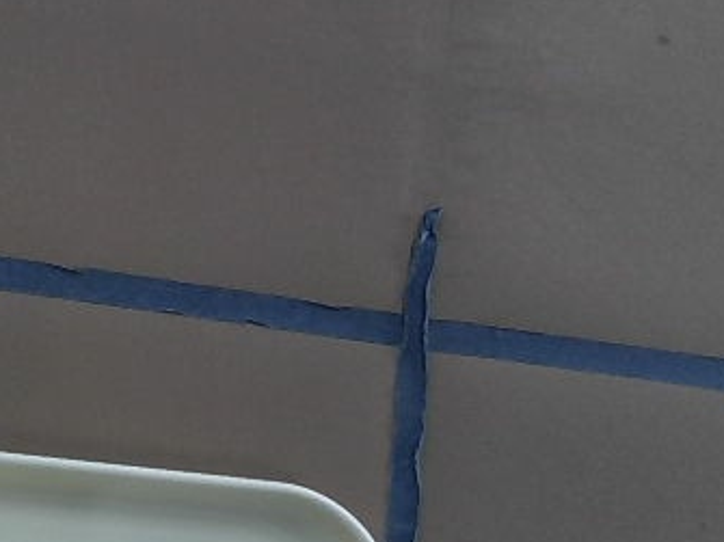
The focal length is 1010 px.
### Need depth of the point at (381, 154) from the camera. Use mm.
314 millimeters

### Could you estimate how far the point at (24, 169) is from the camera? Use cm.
28.2 centimeters

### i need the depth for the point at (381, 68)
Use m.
0.322 meters

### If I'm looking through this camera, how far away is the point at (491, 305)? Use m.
0.309 meters

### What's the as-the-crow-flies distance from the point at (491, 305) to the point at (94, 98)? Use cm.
13.3 centimeters

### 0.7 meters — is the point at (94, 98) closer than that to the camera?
yes

